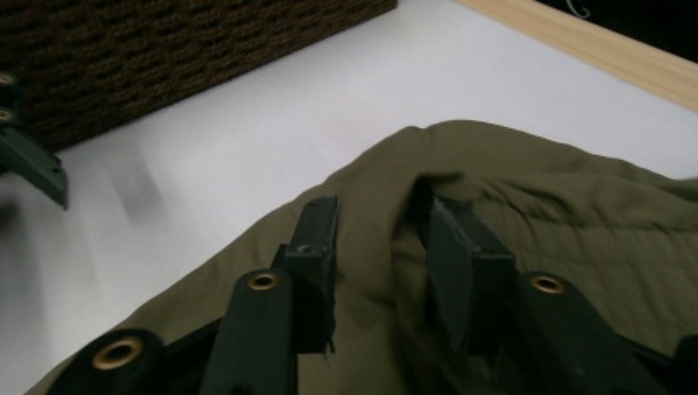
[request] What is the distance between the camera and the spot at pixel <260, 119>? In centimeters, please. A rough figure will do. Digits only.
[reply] 27
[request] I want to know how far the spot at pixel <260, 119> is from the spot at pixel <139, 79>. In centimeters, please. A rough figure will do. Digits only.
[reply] 9
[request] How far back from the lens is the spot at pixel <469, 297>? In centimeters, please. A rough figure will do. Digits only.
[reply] 7
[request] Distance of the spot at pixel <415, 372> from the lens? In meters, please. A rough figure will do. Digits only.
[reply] 0.15
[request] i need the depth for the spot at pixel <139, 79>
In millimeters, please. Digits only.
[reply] 263
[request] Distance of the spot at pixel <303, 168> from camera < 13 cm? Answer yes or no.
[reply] No.
